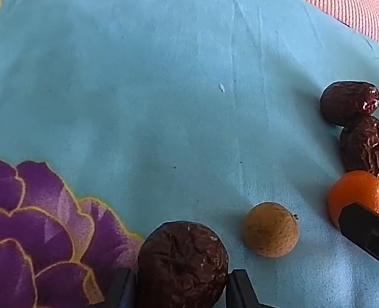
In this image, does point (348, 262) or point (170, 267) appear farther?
point (348, 262)

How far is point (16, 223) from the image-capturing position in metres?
0.116

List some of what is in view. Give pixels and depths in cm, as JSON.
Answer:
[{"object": "blue floral cloth", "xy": [62, 77], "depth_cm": 16.6}, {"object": "dark wrinkled date", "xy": [180, 296], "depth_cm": 10.0}]

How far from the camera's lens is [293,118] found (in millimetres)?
212

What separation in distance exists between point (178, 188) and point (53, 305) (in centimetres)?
7.5

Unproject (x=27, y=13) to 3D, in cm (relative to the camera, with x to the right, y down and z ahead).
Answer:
(-10.2, -9.4, 18.5)

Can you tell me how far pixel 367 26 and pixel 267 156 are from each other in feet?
1.194

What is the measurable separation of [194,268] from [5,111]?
114 mm

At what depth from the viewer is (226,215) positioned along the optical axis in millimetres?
153

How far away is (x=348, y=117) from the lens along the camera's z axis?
0.211m

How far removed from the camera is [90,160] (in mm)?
145

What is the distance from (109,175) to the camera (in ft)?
0.473

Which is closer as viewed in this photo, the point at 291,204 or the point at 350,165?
the point at 291,204

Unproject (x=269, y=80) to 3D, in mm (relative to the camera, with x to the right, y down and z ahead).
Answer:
(55, -51, 224)

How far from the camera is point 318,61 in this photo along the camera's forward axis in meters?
0.268

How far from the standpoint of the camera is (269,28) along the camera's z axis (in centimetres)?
26.7

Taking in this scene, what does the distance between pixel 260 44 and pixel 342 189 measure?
13.4 cm

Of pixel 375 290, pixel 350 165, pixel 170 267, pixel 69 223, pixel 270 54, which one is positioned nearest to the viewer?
pixel 170 267
